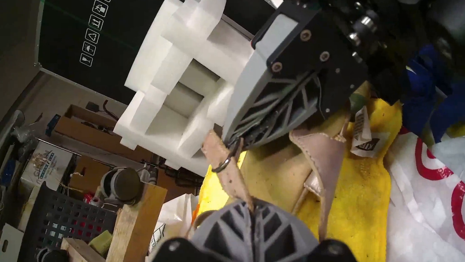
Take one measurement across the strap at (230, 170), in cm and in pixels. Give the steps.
Physical span ≈ 1.4 cm
Endpoints: (218, 178), (238, 166)
Span in pixels = √((238 - 218)² + (178 - 166)²) = 23 px
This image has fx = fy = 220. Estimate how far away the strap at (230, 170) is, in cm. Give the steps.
Distance from the camera = focal length · physical span / span in pixels = 220 · 1.4 / 23 = 13.4 cm
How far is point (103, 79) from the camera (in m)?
1.22
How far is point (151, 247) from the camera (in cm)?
33.1
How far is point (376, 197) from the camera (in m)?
0.16
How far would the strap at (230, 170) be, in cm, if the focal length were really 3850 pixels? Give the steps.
Distance from the camera = focal length · physical span / span in pixels = 3850 · 1.4 / 23 = 234.3 cm
